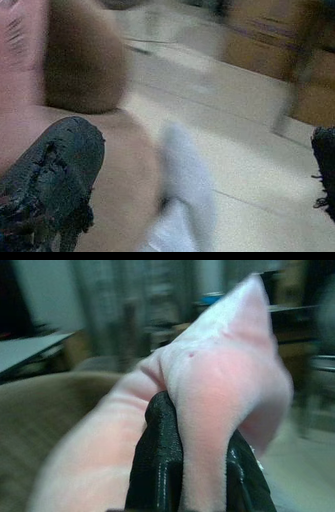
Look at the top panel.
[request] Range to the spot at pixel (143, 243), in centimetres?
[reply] The camera is 57.3 centimetres from the spot at pixel (143, 243).
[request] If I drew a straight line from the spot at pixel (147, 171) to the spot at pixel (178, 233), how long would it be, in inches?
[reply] That's roughly 5.7 inches.
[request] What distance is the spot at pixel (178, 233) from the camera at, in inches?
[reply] The spot at pixel (178, 233) sits about 23.6 inches away.
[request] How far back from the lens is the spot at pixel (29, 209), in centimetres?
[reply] Estimated at 6.5 centimetres.
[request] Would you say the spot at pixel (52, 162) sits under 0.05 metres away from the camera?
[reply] no
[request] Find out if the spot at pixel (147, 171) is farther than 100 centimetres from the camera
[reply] no
